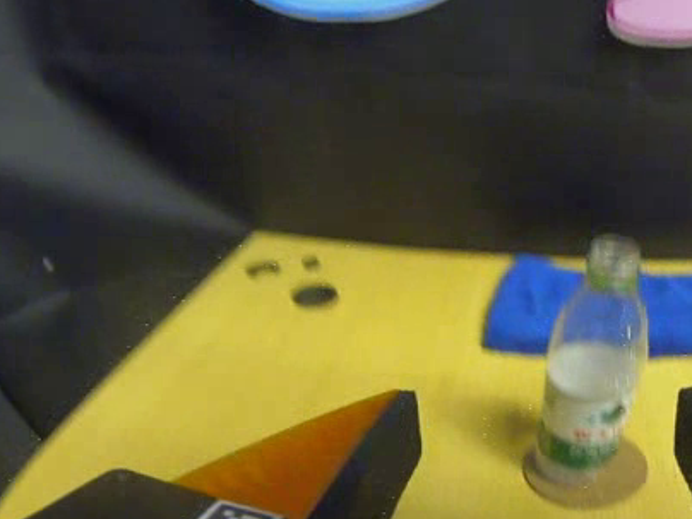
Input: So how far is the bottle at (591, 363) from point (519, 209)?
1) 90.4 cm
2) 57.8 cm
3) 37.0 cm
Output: 3
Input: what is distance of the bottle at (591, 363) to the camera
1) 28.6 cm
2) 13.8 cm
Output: 1
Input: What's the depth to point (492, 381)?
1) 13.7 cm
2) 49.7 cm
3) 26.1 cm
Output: 2
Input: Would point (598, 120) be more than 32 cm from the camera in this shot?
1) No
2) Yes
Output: 2
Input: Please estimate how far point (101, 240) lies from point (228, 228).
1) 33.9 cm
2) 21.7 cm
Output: 2
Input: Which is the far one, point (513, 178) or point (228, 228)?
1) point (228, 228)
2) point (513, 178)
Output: 1
